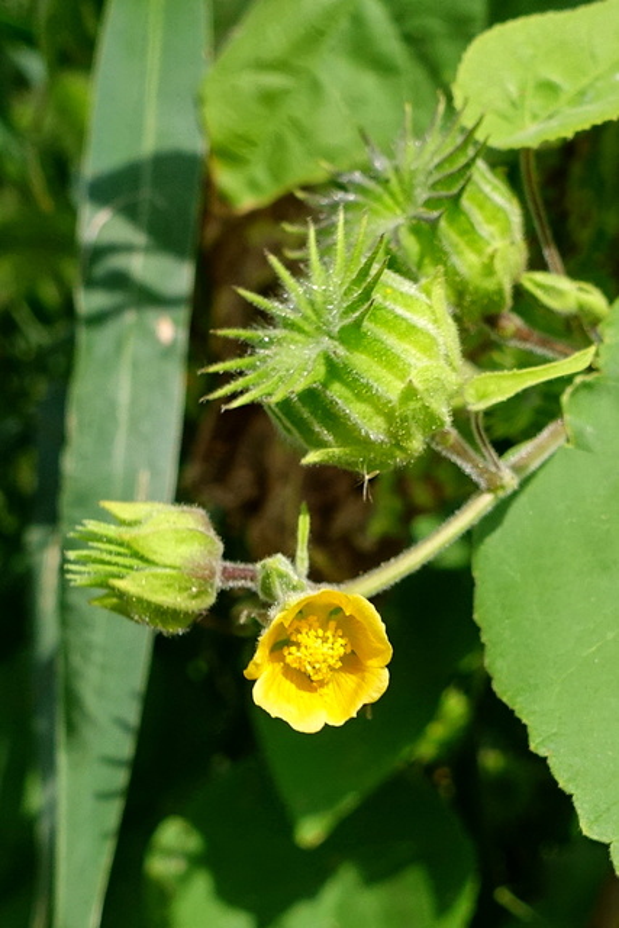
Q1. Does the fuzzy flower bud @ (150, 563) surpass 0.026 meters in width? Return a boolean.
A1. false

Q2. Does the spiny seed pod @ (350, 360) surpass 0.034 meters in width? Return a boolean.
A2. false

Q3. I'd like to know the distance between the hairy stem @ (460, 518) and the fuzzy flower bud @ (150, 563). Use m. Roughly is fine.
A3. 0.03 meters

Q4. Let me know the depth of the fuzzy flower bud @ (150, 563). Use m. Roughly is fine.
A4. 0.17 meters

